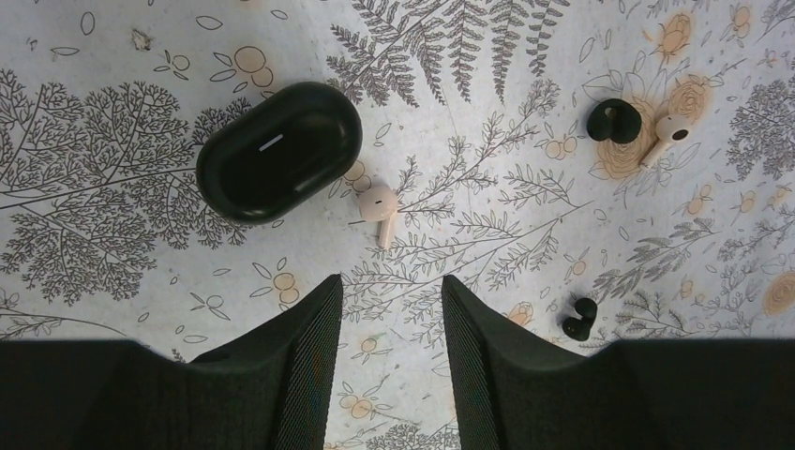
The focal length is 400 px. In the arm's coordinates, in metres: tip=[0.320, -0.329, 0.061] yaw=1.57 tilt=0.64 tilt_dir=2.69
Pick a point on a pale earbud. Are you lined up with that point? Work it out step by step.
Pale earbud: at (376, 199)
Going straight down, the gripper lands at: (362, 238)
Offset right in the image: about 0.004 m
Offset up in the image: about 0.021 m
Image right, in the arm's axes = (cos(yaw), sin(yaw)) = (cos(1.57), sin(1.57)) = (0.001, 1.000)
Image up, in the arm's axes = (-sin(yaw), cos(yaw)) = (-1.000, 0.001)
Move = offset right * image right + offset up * image up = 0.004 * (0.001, 1.000) + 0.021 * (-1.000, 0.001) = (-0.021, 0.004) m
New position = tip + move = (0.320, -0.329) + (-0.021, 0.004) = (0.299, -0.325) m
Length of the move = sqrt((-0.021)^2 + 0.004^2) = 0.021 m
Lined up (within 0.02 m)? 0.021 >= 0.02, so no
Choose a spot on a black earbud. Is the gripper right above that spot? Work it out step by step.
Black earbud: at (575, 325)
Going straight down, the gripper lands at: (362, 238)
Offset right in the image: about 0.129 m
Offset up in the image: about -0.066 m
Image right, in the arm's axes = (cos(yaw), sin(yaw)) = (cos(1.57), sin(1.57)) = (0.001, 1.000)
Image up, in the arm's axes = (-sin(yaw), cos(yaw)) = (-1.000, 0.001)
Move = offset right * image right + offset up * image up = 0.129 * (0.001, 1.000) + (-0.066) * (-1.000, 0.001) = (0.066, 0.129) m
New position = tip + move = (0.320, -0.329) + (0.066, 0.129) = (0.386, -0.200) m
Length of the move = sqrt(0.066^2 + 0.129^2) = 0.145 m
Lined up (within 0.02 m)? 0.145 >= 0.02, so no
